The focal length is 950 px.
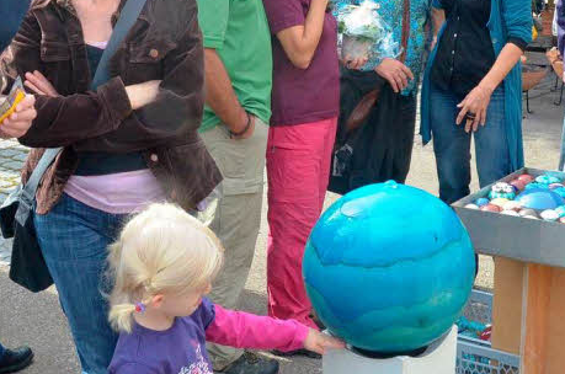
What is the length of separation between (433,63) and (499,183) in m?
1.10

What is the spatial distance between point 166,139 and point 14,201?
0.57 meters

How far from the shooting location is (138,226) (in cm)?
218

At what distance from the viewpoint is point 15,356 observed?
13.4 feet

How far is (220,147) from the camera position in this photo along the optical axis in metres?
3.60

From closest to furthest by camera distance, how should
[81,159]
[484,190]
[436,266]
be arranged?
[436,266], [81,159], [484,190]

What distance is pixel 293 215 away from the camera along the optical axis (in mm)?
3903

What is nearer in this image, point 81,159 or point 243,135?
point 81,159

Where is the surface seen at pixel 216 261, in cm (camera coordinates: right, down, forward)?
(-15, 17, 222)

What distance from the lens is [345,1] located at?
4.17 m

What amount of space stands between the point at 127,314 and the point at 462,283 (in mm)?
754

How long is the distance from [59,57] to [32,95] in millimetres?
168

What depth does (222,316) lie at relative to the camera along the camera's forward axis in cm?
239

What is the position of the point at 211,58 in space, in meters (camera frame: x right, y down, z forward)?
(-0.25, -0.45, 3.32)

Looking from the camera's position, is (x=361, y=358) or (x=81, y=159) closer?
(x=361, y=358)

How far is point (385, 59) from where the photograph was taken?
4162 millimetres

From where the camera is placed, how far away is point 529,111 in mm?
8873

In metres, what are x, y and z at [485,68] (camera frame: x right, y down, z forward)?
(0.95, -0.55, 4.39)

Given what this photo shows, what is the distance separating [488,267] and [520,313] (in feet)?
5.00

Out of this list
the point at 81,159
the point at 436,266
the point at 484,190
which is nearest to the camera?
the point at 436,266

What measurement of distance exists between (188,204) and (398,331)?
82cm

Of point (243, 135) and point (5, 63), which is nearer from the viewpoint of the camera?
point (5, 63)

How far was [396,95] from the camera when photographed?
14.1 feet
